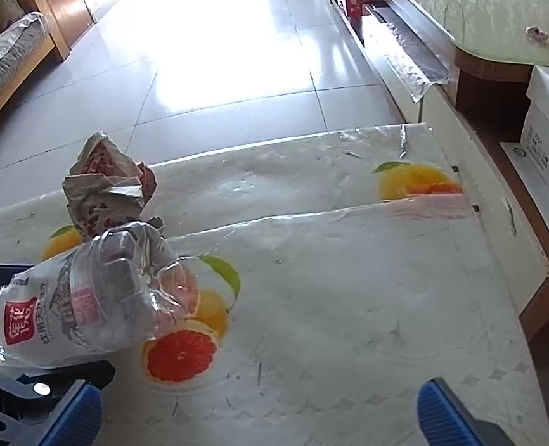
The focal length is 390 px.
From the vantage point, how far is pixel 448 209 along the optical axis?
224 millimetres

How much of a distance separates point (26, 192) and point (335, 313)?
1.249m

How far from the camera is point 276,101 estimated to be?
3.828 ft

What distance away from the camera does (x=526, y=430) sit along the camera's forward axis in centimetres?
13.3

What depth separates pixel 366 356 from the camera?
0.174 m

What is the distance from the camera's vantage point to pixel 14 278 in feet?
0.588

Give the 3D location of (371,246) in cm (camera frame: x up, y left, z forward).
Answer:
(-1.2, -5.5, 21.6)

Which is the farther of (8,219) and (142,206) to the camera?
(8,219)

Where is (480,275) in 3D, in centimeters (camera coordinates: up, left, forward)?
(-2.6, -11.3, 19.1)

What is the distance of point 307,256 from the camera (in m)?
0.218

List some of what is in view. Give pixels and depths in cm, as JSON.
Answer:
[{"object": "bottle", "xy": [85, 312], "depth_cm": 15.5}, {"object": "bag", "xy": [104, 186], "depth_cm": 20.5}]

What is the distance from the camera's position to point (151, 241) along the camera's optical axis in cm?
18.4

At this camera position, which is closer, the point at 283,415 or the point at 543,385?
the point at 283,415

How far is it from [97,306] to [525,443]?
0.206 metres

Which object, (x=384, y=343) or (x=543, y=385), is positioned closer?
(x=384, y=343)

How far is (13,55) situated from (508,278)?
2.053 metres

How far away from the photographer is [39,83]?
1.796m

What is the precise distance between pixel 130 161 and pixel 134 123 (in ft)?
3.660
